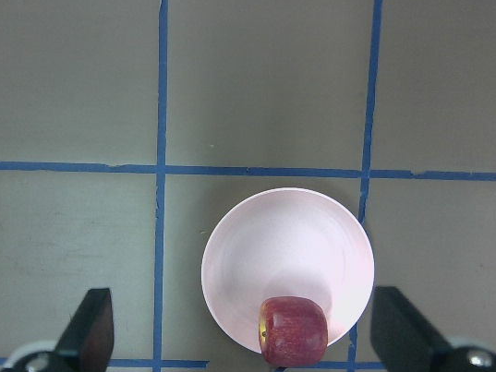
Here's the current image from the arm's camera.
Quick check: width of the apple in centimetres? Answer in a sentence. Side to side, the width of the apple is about 7.3 centimeters.
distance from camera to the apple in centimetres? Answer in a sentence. The picture puts the apple at a depth of 44.9 centimeters.
